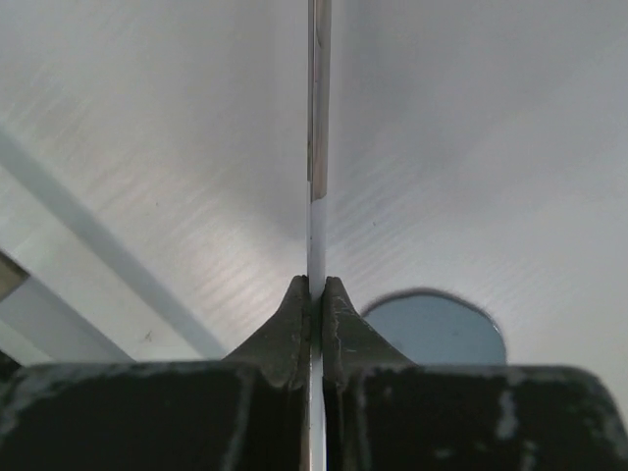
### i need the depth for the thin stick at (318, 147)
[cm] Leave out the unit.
15.0

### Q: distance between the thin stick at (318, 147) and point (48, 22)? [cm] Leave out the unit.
9.4

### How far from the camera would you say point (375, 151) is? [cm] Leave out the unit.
15.1

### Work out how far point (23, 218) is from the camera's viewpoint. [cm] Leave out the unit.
15.6

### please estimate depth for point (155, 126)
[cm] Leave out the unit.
14.6

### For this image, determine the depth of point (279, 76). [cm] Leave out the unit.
14.2

